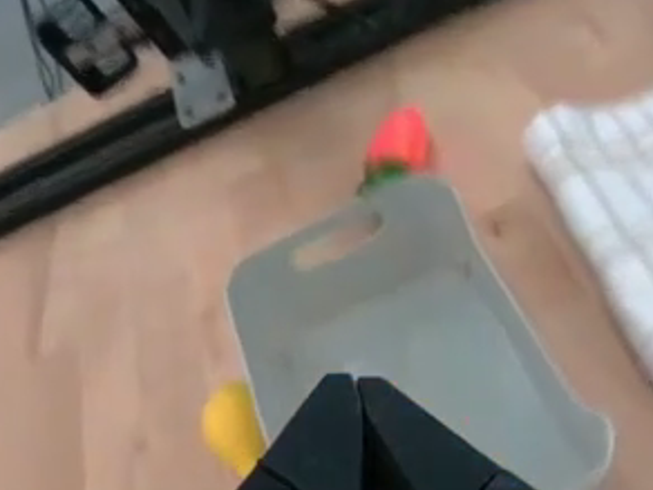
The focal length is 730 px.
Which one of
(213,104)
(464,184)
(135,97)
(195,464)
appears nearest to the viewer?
(195,464)

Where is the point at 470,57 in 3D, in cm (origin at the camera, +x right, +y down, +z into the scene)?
(11.1, -14.5, 57.7)

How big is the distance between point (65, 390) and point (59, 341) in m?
0.048

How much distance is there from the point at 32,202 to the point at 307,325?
31.6cm

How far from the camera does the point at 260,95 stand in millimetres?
618

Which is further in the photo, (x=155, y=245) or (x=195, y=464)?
(x=155, y=245)

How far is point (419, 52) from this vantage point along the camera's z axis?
60.2 centimetres

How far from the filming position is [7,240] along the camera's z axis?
24.99 inches

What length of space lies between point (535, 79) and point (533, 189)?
0.106m

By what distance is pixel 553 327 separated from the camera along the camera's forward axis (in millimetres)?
411

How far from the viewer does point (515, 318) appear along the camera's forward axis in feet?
1.264

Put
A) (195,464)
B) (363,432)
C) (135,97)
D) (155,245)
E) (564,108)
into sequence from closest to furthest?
(363,432)
(195,464)
(564,108)
(155,245)
(135,97)

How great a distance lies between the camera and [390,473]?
0.080m

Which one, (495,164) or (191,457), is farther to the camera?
(495,164)

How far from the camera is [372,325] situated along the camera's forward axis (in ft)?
1.467

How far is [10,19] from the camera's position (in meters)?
3.049

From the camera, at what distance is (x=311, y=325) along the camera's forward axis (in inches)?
17.96

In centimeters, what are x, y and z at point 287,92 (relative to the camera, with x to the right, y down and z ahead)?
(-3.4, -12.8, 62.1)

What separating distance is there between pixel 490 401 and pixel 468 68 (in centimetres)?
28.3

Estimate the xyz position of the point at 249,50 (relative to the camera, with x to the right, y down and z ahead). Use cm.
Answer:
(-6.3, -15.7, 59.4)

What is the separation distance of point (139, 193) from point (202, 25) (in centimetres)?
29.1

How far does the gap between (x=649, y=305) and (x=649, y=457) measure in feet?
0.247

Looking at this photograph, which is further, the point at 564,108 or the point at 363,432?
the point at 564,108
